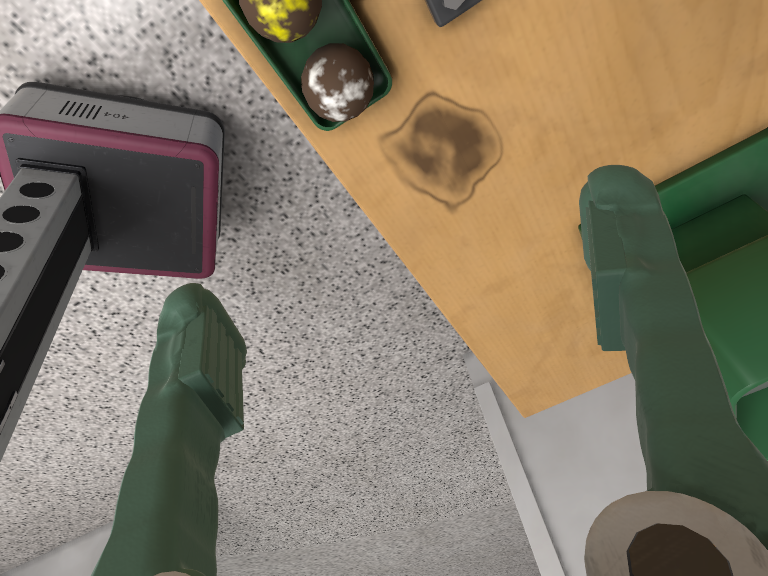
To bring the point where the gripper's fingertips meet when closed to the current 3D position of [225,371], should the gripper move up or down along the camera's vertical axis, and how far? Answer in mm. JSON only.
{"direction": "down", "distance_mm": 26}

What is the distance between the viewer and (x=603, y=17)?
30.9cm

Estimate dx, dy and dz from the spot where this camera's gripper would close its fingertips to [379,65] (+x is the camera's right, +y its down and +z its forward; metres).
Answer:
(-0.006, -0.135, 0.164)

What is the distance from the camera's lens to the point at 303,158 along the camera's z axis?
131.7 centimetres

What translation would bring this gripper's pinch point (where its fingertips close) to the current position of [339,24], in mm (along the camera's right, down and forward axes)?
(-30, -152, 147)

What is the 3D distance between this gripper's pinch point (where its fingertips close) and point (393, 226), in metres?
0.266

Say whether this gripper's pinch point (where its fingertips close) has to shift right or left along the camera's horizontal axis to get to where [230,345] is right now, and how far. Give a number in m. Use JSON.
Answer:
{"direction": "left", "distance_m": 0.046}

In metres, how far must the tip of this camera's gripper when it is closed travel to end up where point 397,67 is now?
0.222

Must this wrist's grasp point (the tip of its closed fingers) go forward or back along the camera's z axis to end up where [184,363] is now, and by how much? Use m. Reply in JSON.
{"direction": "back", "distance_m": 0.026}

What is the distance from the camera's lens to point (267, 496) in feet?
8.923

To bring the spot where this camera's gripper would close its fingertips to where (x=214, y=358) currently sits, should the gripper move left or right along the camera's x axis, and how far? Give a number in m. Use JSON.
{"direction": "left", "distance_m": 0.045}

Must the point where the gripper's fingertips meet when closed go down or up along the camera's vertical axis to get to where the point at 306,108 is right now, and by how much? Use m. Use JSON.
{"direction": "up", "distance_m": 0.110}

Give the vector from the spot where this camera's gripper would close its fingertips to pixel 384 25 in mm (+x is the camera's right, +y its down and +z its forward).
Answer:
(-3, -155, 155)

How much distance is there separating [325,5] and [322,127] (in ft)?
0.229

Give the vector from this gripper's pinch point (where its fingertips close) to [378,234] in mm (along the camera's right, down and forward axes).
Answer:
(-21, -169, 1409)

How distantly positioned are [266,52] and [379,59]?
0.220 ft

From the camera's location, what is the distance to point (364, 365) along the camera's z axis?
2.018m

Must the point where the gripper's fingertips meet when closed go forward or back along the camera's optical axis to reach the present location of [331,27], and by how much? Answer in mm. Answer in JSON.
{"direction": "forward", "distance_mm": 148}

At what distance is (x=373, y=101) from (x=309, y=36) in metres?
0.053

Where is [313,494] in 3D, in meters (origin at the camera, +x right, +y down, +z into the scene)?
(-0.416, 1.218, 2.803)
